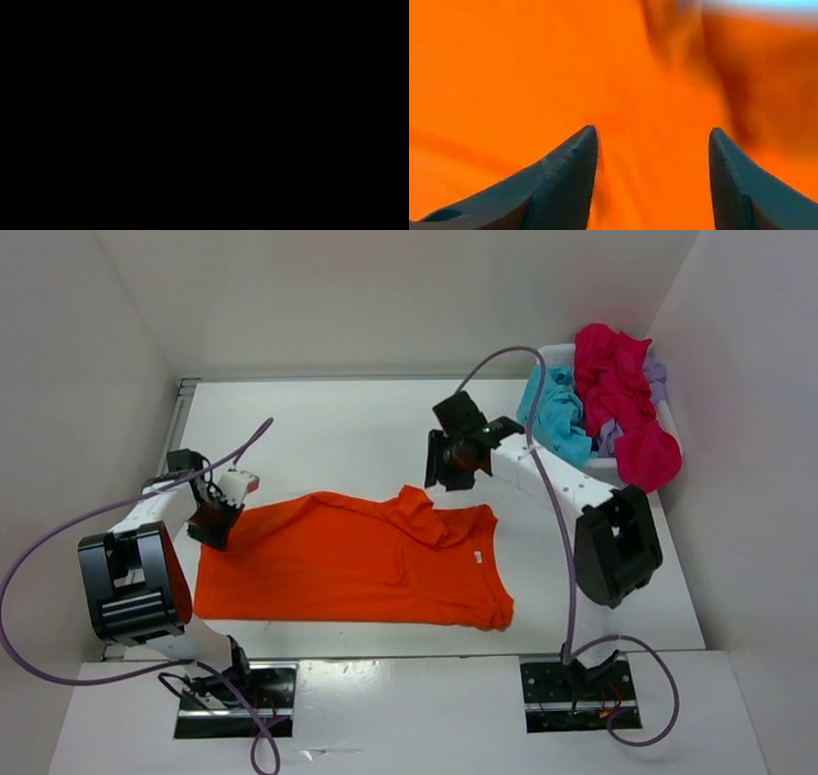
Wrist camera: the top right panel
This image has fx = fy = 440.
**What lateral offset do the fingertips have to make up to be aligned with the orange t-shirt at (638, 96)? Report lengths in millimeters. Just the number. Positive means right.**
-13

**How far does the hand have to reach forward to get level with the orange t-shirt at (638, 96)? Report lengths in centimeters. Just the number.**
8.2

